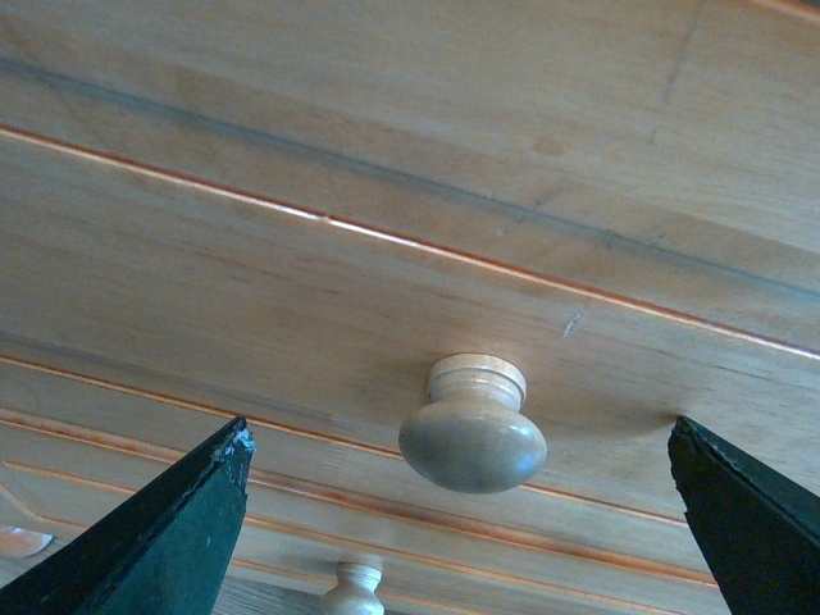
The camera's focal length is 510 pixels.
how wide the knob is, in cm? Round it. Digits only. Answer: 2
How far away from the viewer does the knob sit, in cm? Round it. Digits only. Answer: 8
